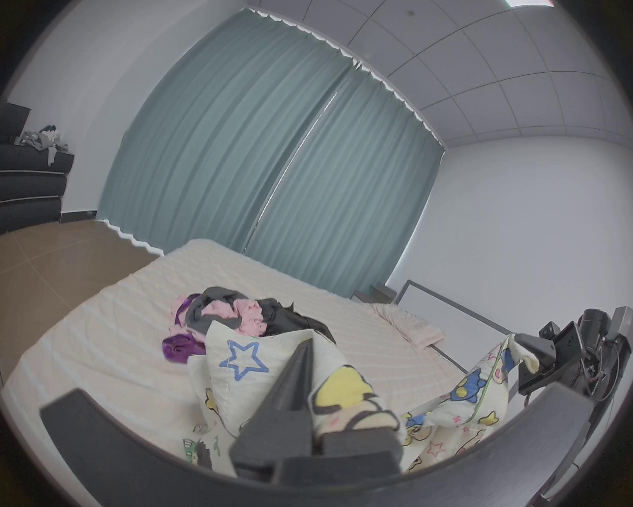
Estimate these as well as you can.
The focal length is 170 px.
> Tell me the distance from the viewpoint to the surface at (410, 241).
approx. 204 centimeters
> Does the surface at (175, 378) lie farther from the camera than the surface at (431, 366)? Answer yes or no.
no
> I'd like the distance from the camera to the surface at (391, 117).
approx. 161 centimeters
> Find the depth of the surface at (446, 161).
approx. 189 centimeters
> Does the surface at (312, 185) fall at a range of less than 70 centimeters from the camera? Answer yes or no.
no
